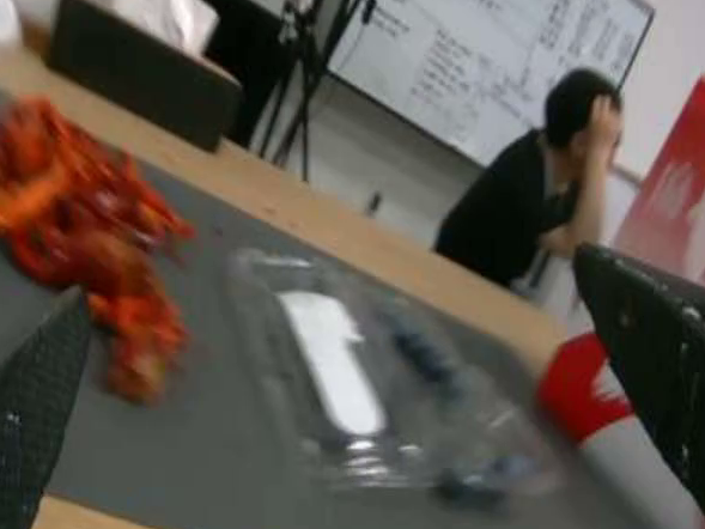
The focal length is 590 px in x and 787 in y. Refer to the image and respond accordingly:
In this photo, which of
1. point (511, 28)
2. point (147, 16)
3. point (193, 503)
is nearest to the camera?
point (193, 503)

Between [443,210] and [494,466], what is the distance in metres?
3.064

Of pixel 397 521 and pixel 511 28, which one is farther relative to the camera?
pixel 511 28

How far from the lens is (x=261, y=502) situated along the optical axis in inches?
11.57

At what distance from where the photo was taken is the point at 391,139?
10.638 ft

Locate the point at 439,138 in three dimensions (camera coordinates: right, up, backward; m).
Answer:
(0.439, 0.491, -3.069)

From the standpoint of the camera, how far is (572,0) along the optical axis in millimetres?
2994

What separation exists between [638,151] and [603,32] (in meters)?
0.573

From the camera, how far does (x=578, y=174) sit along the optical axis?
1976mm

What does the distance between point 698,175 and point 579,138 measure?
144.3 centimetres

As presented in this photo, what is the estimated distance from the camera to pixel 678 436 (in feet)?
0.312

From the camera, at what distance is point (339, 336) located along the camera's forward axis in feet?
1.374

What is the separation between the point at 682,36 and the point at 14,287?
3.580 metres

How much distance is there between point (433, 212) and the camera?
11.360 feet

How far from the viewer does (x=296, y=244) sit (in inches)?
25.37

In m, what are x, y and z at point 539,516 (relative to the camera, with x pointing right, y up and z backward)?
(0.135, -0.138, -0.453)

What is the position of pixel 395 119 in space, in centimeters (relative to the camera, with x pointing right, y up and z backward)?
(21.3, 56.5, -304.5)

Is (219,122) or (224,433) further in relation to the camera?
(219,122)

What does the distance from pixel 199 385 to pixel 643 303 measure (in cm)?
27.8

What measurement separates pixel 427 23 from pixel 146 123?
7.739 ft

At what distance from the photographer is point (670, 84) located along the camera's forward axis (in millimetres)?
3278

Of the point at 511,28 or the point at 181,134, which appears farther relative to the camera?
the point at 511,28

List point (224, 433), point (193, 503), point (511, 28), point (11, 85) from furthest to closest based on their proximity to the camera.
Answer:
1. point (511, 28)
2. point (11, 85)
3. point (224, 433)
4. point (193, 503)
